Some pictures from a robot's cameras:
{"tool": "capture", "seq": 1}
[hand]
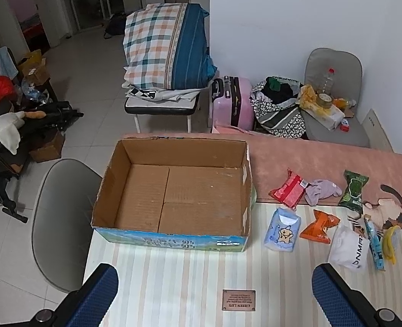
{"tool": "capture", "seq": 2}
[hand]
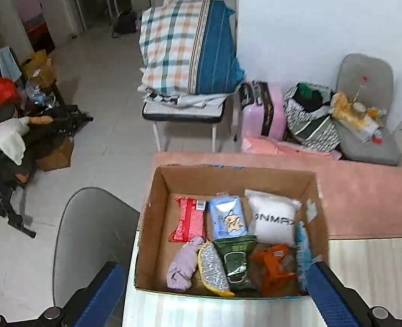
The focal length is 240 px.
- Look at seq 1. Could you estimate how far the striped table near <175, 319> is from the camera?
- 40.4 cm
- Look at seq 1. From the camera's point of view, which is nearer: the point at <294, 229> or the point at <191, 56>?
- The point at <294, 229>
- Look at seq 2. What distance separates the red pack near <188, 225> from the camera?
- 44.7 cm
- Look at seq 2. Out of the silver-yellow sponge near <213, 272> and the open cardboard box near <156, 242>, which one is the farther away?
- The open cardboard box
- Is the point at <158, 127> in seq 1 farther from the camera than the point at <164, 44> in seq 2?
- Yes
